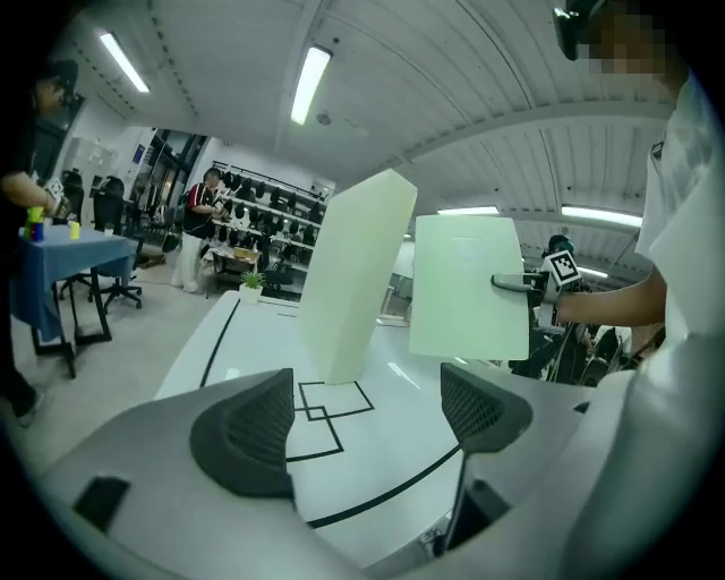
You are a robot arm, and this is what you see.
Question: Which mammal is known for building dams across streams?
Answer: The beaver

Question: Need the closer of the point at 356,162 and the desk at 227,340 to the camera.
Answer: Looks like the desk at 227,340.

Question: distance camera the point at 233,222
Answer: It's 227 cm away.

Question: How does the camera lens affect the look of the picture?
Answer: It gives a wide fisheye view, with curved lines and dark corners.

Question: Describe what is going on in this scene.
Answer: A gripper's two dark, textured jaws face a white table marked with black lines, where a tall pale block stands. Another gripper at the right holds a second pale, flat-faced object. Several people, a table with a blue cloth and shelves of dark items can be seen around the room.

Question: Is the point at 382,220 or is the point at 451,173 the farther one from the camera?
Answer: The point at 451,173 is more distant.

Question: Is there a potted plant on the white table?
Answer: Yes, a small one.

Question: How far back from the lens is the point at 342,178?
Answer: Its depth is about 342 cm.

